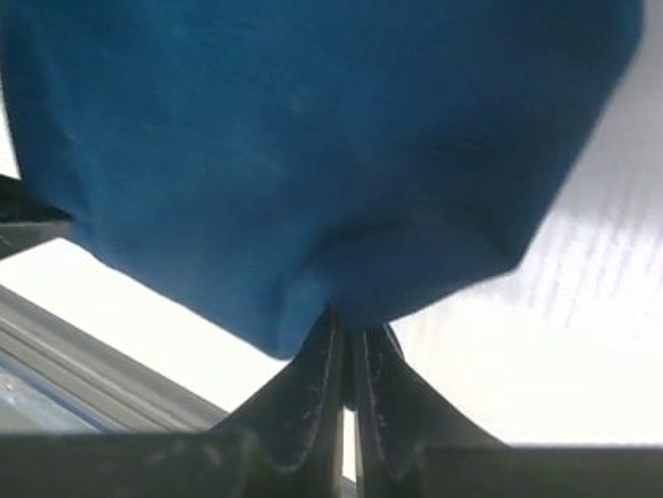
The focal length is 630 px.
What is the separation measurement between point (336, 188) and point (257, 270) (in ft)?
0.148

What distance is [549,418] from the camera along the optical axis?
7.84 inches

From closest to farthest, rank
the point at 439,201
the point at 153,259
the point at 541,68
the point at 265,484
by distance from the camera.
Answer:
the point at 265,484 → the point at 541,68 → the point at 439,201 → the point at 153,259

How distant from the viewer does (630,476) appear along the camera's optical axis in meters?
0.028

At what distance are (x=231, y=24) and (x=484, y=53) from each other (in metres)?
0.069

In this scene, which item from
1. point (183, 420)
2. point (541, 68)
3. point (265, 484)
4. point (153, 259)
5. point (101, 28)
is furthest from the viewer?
point (183, 420)

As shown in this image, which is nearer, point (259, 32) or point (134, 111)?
point (259, 32)

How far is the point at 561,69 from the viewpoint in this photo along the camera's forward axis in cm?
13.2

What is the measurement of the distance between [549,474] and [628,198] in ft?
0.441

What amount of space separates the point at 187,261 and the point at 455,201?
103 mm

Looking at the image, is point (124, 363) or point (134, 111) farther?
point (124, 363)

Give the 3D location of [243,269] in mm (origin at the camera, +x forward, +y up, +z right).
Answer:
(204, -6, -29)

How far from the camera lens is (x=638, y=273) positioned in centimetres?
15.4

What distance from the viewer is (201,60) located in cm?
17.6

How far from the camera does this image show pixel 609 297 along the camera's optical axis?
163mm

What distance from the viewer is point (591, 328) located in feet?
0.562

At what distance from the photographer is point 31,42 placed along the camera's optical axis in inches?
8.21

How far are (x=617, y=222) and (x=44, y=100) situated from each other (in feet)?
0.618

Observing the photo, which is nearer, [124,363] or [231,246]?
[231,246]

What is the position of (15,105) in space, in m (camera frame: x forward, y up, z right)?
(0.217, 0.051, -0.111)

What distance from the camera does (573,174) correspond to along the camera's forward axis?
0.149m

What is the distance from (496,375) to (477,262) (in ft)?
0.175

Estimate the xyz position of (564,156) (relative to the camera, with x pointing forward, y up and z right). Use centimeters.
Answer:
(14.5, 2.3, 5.7)
